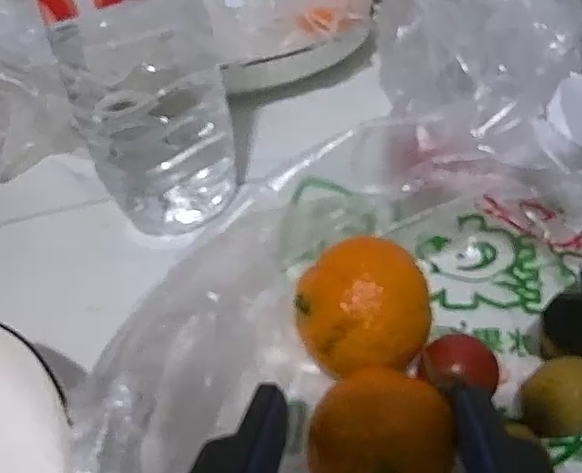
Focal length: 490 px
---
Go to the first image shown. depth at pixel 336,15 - 28 cm
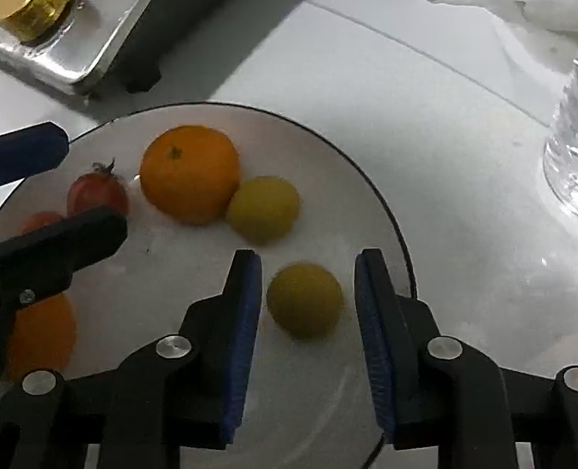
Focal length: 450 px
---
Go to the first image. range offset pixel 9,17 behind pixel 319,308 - 8 cm
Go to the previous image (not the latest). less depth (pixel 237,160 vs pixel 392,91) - Pixel 392,91
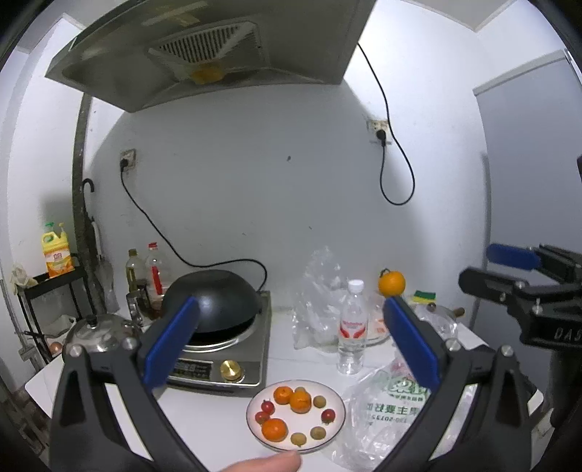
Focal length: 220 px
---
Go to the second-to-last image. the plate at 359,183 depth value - 16 cm
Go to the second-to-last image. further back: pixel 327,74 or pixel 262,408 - Pixel 327,74
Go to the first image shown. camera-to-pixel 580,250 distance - 17 cm
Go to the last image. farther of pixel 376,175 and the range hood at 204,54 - Pixel 376,175
